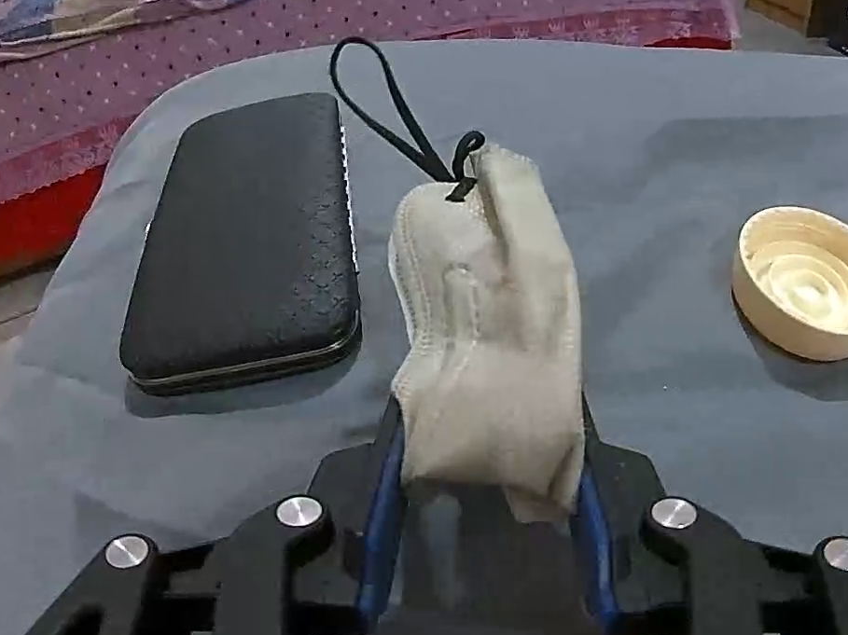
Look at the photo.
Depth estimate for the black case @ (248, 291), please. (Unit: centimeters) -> 17.3 cm
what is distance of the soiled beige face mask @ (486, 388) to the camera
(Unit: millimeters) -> 96 mm
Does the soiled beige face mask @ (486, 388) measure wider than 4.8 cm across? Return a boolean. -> false
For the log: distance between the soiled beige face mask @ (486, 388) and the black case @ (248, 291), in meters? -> 0.109 m
